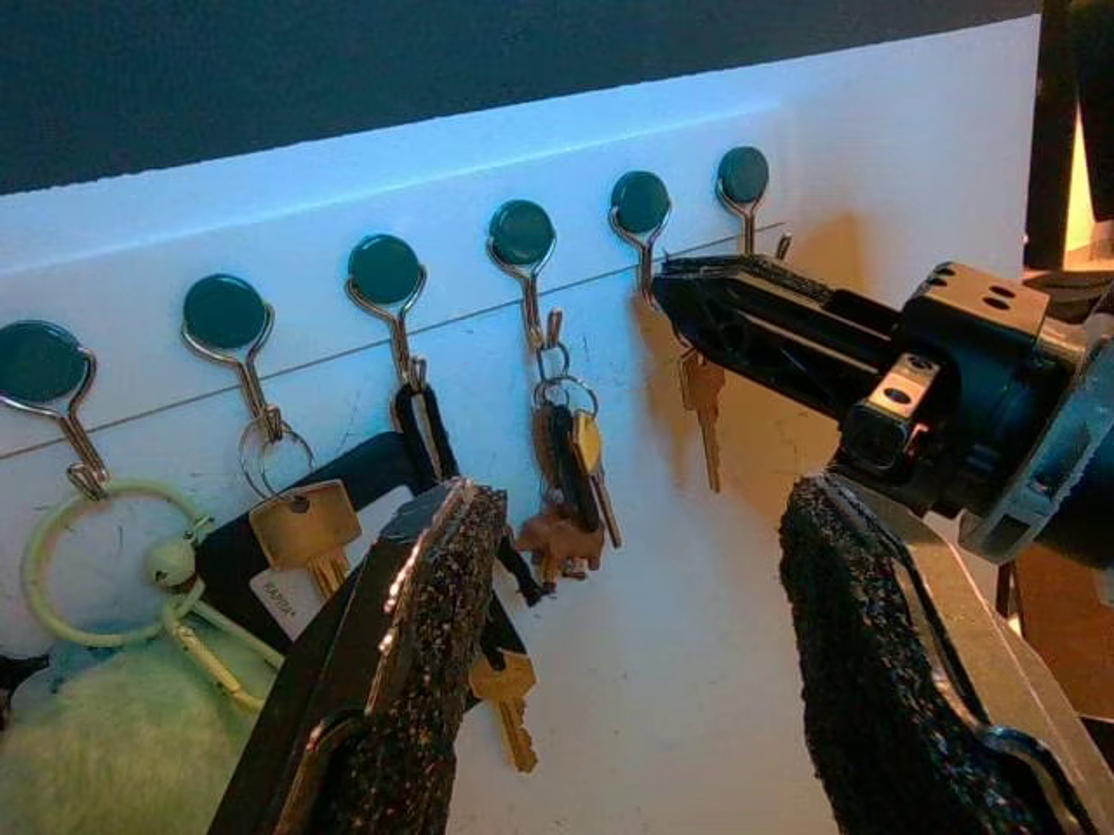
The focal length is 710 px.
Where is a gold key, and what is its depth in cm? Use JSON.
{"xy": [303, 529], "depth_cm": 19.3}
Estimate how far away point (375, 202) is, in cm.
19.2
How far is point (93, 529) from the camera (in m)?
0.178
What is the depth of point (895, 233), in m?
0.288
